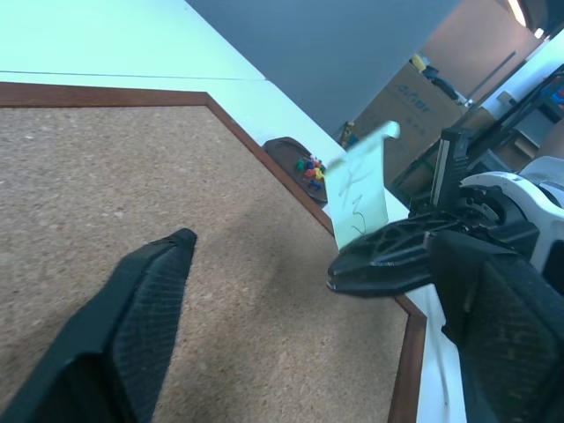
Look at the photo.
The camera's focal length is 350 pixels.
**Could you work out the distance between the note at (357, 189) and the point at (465, 205)?
Options: 21.6 cm | 11.9 cm | 39.1 cm | 6.6 cm**
6.6 cm

**How distant is the point at (86, 253) from the point at (528, 275)?
Options: 15.6 cm | 8.3 cm**
15.6 cm

**is the camera less than 11 cm away from the note at (357, 189)
Options: Yes | No**
No

**So how far is the point at (33, 79) from the point at (210, 324)?
Options: 57.9 cm | 17.7 cm | 32.0 cm | 104.7 cm**
17.7 cm

**Which object has the greater depth, the point at (210, 324) or the point at (528, 275)?
Options: the point at (210, 324) | the point at (528, 275)**
the point at (210, 324)

**Using depth, how far is the point at (157, 256) from the point at (8, 94)?
Options: 9.4 cm | 16.5 cm**
16.5 cm

**The point at (465, 205) is how far from the camera?
Options: 19.6 cm | 8.9 cm | 4.1 cm**
19.6 cm

